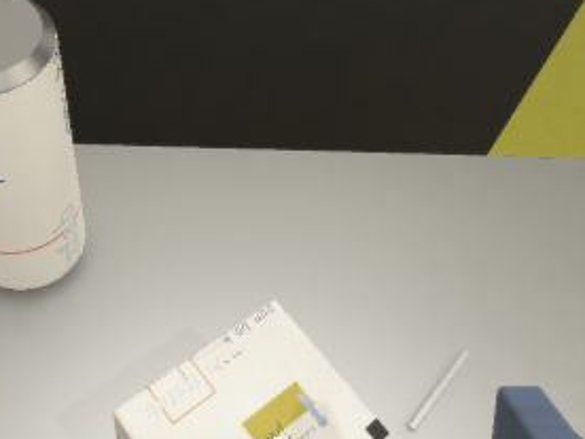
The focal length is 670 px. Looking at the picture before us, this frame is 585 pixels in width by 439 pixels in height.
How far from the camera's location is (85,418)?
0.917 feet

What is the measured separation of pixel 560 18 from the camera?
647 mm

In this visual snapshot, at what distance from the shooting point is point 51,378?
0.286 metres

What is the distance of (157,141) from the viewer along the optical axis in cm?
73.6

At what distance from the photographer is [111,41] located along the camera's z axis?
610mm

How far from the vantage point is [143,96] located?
2.215 ft

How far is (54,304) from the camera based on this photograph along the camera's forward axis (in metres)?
0.304

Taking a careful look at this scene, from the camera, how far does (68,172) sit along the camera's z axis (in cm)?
26.3

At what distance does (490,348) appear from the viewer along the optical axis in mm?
331
